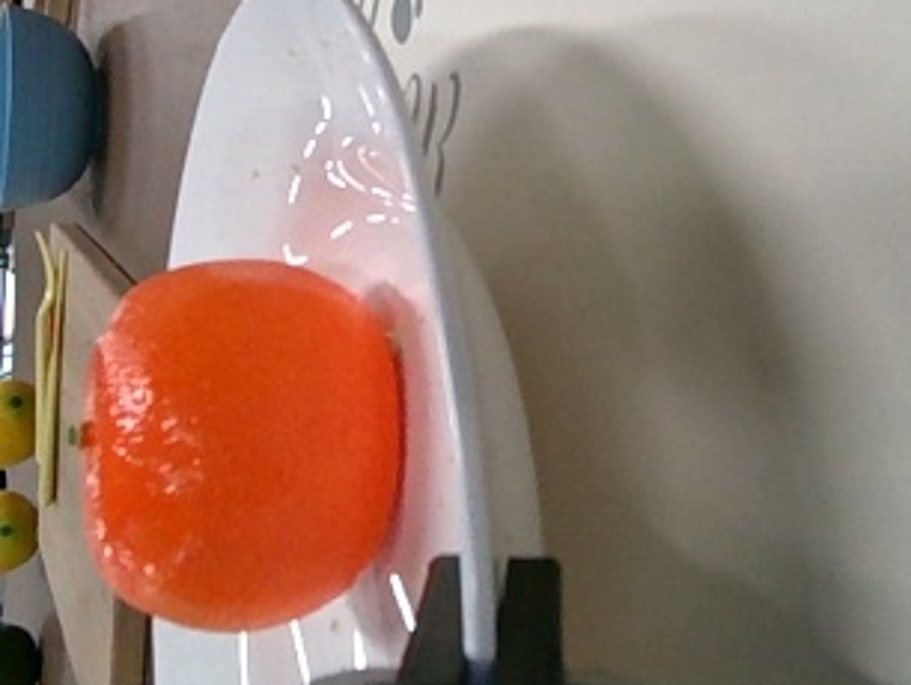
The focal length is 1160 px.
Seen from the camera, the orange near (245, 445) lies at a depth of 192 millimetres.
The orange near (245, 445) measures 54 millimetres across.
